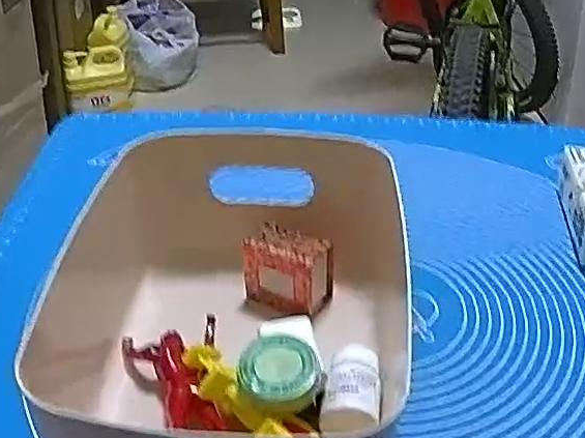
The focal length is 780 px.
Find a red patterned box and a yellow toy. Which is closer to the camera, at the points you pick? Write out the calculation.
Red patterned box: pixel (287, 273), depth: about 56.6 cm
Yellow toy: pixel (222, 392), depth: about 47.4 cm
Depths: 47.4 < 56.6
Answer: yellow toy
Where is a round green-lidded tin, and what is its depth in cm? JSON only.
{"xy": [275, 371], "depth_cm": 44.9}
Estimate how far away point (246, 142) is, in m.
0.59
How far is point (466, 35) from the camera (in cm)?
97.8
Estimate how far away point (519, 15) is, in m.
1.62
